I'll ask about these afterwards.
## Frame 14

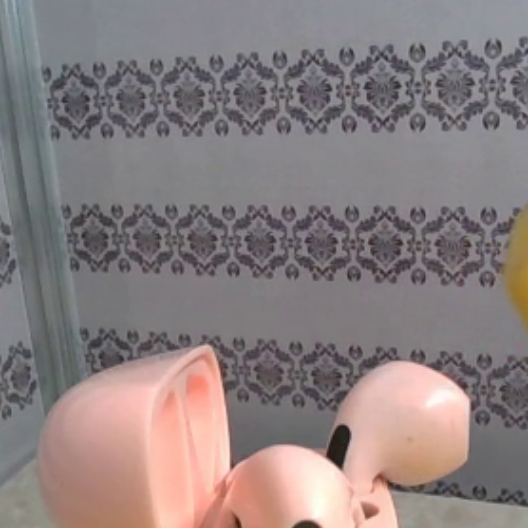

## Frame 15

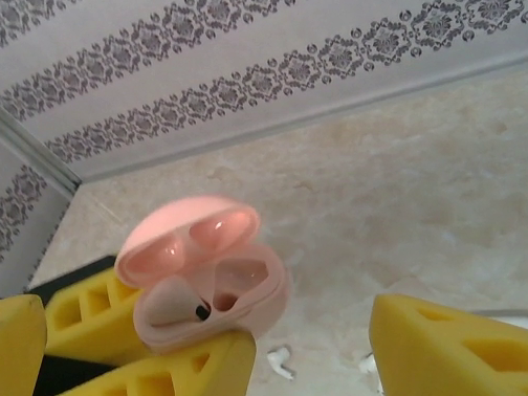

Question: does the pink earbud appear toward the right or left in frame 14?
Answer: Right.

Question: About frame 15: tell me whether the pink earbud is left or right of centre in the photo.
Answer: Left.

